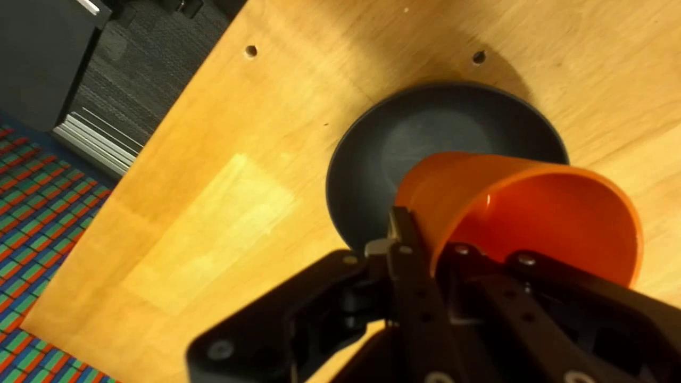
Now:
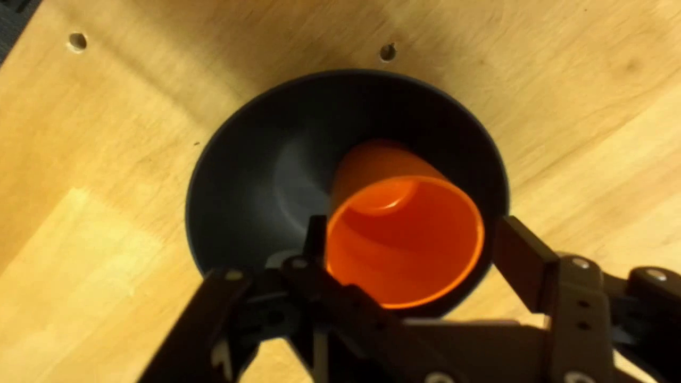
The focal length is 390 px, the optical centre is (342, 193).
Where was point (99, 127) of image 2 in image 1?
[259, 112]
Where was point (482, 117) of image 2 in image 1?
[556, 109]
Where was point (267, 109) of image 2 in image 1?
[387, 105]
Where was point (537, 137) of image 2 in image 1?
[605, 126]
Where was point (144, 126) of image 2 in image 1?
[290, 111]
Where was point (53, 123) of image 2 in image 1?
[229, 108]
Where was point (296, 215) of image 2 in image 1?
[393, 179]
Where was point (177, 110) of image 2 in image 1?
[314, 100]
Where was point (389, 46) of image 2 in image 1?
[480, 52]
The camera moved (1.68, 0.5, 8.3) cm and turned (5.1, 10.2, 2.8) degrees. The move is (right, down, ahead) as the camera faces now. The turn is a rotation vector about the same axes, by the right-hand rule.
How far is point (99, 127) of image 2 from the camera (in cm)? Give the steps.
Same point in image 1: (259, 112)
Lens distortion: small
Corrected for the turn = (259, 112) rotated by (-5.1, -10.2, -2.8) degrees = (181, 150)
Parallax in x = 181 - 99 = 82 px
Pixels from centre = 181 - 342 = -161 px
Depth = (focal length × move right - pixels from centre × move ahead) / parallax = (390 × 1.68 - (-161) × 8.3) / 82 = (655.2 - (-1336.3)) / 82 = 1991.5 / 82 = 24.3 cm
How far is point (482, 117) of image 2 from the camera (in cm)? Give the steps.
Same point in image 1: (556, 109)
Lens distortion: small
Corrected for the turn = (556, 109) rotated by (-5.1, -10.2, -2.8) degrees = (467, 142)
Parallax in y = 142 - 117 = 25 px
Pixels from centre = 142 - 193 = -51 px
Depth = (focal length × move down - pixels from centre × move ahead) / parallax = (390 × 0.5 - (-51) × 8.3) / 25 = (195 - (-423.3)) / 25 = 618.3 / 25 = 24.7 cm
